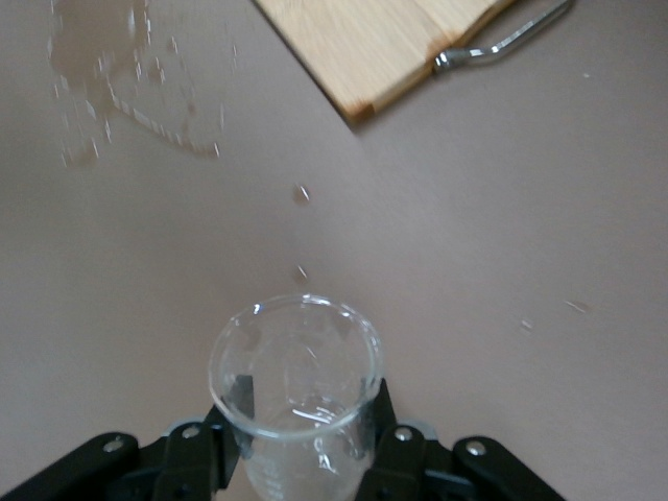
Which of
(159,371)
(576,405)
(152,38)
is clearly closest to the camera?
(576,405)

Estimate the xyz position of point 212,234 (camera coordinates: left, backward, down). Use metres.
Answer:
(0.083, -0.271, -0.012)

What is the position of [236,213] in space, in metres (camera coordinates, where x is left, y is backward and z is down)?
(0.067, -0.270, -0.026)

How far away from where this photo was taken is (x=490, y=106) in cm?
24.3

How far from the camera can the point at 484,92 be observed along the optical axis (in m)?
0.245

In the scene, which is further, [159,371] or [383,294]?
[159,371]

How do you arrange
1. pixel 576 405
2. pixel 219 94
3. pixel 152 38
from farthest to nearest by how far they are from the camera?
pixel 152 38, pixel 219 94, pixel 576 405

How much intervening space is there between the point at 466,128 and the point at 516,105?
3.2 centimetres

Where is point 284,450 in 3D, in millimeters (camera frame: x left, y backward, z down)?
(19, -146, 72)

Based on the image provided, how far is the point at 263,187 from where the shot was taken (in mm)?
268

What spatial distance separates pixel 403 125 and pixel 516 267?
0.359 feet

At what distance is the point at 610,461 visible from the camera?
0.202 m

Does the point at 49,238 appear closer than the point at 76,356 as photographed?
No

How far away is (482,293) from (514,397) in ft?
0.188

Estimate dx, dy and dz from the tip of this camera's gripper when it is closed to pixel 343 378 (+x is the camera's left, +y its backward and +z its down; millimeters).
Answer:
(-14, -16, -4)

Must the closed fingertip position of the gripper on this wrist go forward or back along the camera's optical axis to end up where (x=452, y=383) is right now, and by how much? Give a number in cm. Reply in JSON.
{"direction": "forward", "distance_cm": 6.0}

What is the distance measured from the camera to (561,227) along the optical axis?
0.735 ft

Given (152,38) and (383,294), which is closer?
(383,294)

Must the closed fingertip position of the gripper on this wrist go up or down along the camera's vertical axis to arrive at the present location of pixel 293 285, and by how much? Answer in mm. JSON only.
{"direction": "up", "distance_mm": 39}

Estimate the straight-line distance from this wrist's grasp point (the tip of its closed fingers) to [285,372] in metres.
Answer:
0.023

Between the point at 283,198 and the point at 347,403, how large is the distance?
14.0 centimetres

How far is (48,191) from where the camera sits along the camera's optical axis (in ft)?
1.010

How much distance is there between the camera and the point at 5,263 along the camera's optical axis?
307 mm

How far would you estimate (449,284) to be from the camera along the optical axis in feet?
0.763

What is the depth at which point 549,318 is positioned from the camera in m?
0.218

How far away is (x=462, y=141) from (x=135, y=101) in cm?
24.0

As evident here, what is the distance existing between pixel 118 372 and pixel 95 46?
0.254 metres
